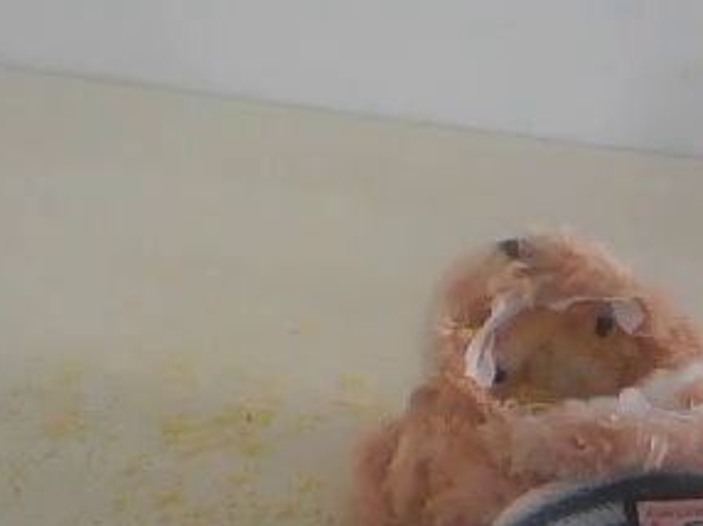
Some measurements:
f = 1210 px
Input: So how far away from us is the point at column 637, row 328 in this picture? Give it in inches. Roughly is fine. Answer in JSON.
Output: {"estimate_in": 13}
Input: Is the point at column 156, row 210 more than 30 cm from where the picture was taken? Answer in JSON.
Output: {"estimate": true}
